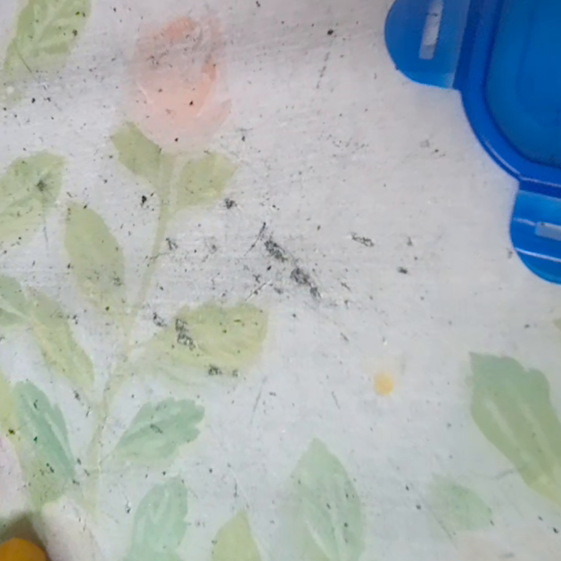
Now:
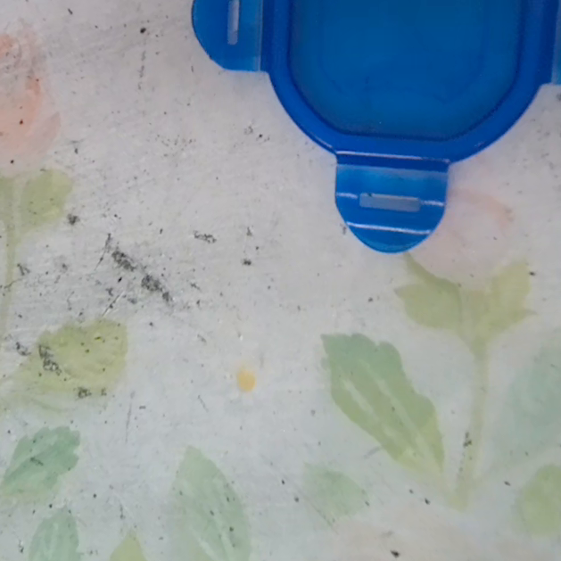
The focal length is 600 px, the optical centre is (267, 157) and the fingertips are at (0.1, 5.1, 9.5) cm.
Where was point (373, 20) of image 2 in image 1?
out of view
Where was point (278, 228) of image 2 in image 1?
[441, 243]
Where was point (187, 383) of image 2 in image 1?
[323, 377]
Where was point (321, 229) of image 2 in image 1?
[486, 250]
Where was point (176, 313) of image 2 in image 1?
[321, 309]
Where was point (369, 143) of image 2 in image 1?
[555, 174]
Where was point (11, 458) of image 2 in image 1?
[130, 422]
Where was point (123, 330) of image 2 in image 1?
[264, 317]
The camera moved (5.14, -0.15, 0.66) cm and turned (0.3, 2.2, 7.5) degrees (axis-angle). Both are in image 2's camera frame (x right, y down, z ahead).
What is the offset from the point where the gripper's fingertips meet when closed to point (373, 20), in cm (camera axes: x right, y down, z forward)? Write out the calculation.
Same point in image 1: out of view, so can't triangulate
Depth ~ 18.2 cm
Right of the camera ~ 3.2 cm
Down from the camera ~ -3.9 cm
Offset = (right, down, depth) - fingertips = (3.2, -3.9, 18.2) - (0.1, 5.1, 9.5) = (3.1, -9.0, 8.7) cm
Is that point where the fingertips would close? no
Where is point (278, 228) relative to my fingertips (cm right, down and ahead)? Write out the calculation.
Same point in image 1: (441, 243)
Lens distortion: small
With the camera's turn undone = (441, 243) rotated by (-0.3, -2.2, -7.5) degrees = (426, 224)
Shift in x = 426 - 278 = 148 px
Pixels from centre = 426 - 267 = 159 px
Depth = (focal length * move right - pixels from centre * move ahead) / shift = (600 * 5.14 - 159 * 0.66) / 148 = (3084 - 104.94) / 148 = 2979.06 / 148 = 20.1 cm
Right of the camera ~ 0.4 cm
Down from the camera ~ 2.2 cm
Offset = (right, down, depth) - fingertips = (0.4, 2.2, 20.1) - (0.1, 5.1, 9.5) = (0.3, -2.9, 10.6) cm
Is that point where the fingertips would close? no
